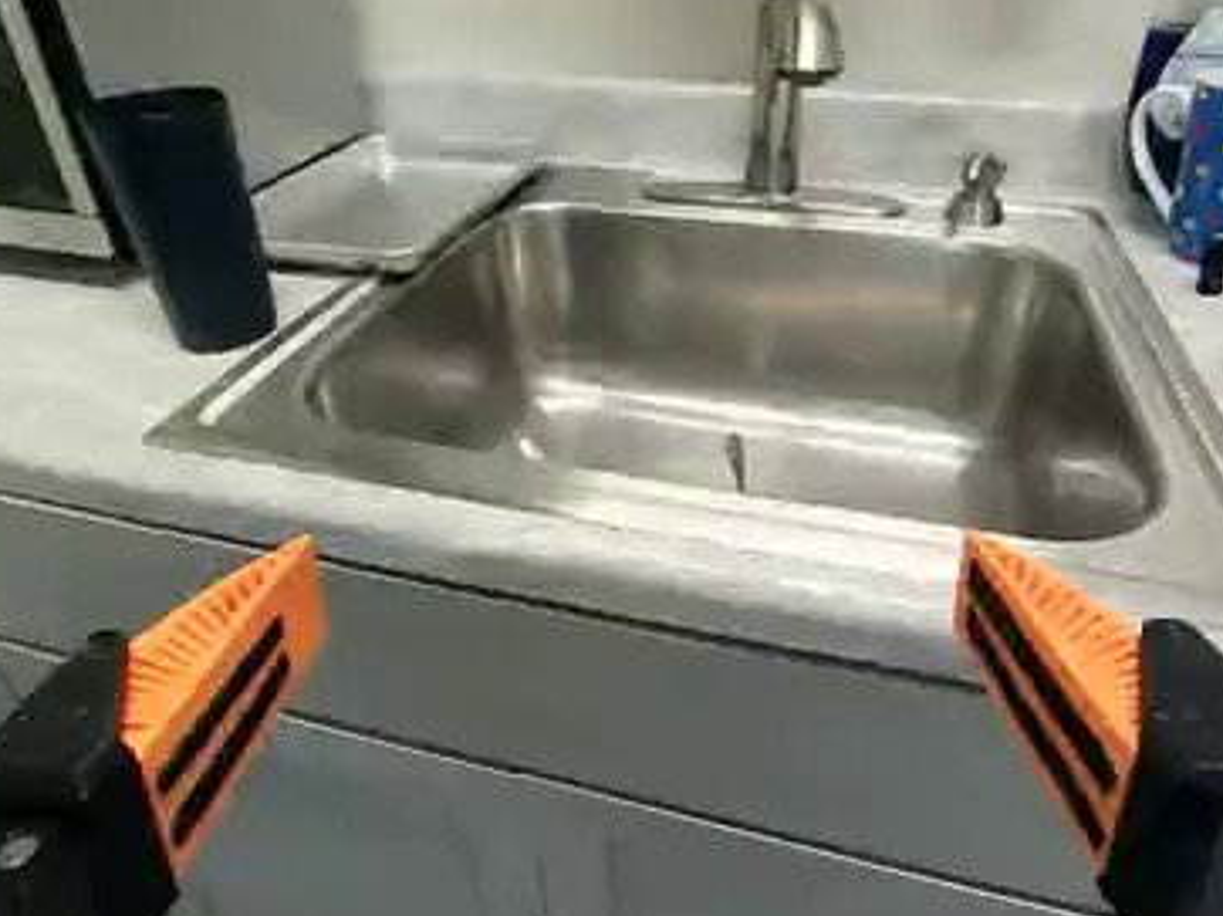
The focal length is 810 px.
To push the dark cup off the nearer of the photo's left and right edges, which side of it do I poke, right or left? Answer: Right.
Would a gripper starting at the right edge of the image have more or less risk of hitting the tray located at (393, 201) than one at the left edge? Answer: Less.
